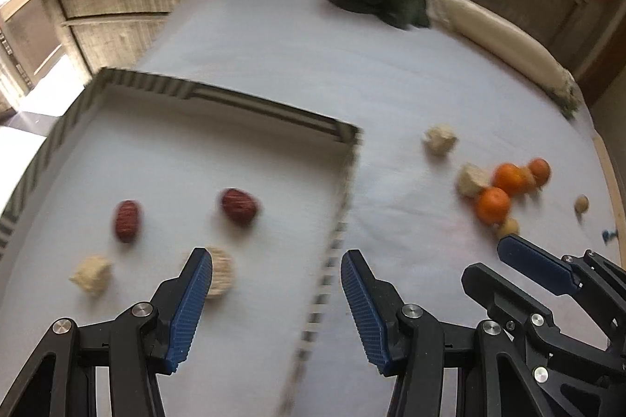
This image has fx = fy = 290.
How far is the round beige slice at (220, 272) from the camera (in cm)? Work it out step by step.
Physical span: about 2.7 cm
Edge pixels: (220, 248), (220, 297)
Span in the image = 297 - 248 = 49 px
Distance = focal length * physical span / span in the image = 290 * 2.7 / 49 = 16.0 cm
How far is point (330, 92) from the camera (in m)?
0.25
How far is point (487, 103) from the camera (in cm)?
26.9
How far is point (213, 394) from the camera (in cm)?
13.4
